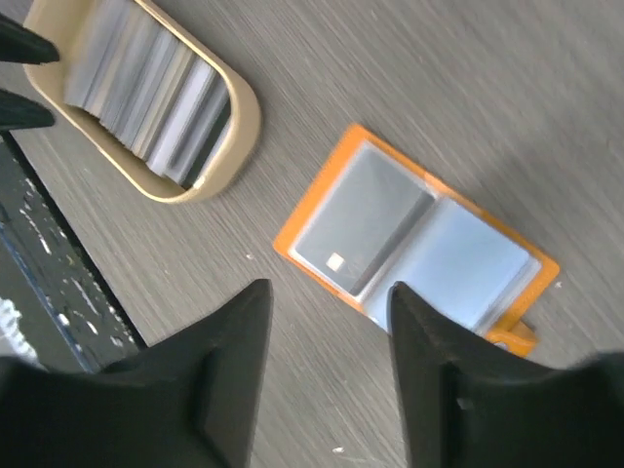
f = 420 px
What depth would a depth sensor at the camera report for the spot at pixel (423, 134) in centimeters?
27.0 cm
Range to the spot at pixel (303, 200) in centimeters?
28.8 cm
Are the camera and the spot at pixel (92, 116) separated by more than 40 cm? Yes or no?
No
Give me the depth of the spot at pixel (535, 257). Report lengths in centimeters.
25.0 cm
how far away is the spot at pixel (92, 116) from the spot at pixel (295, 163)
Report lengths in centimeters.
15.9 cm
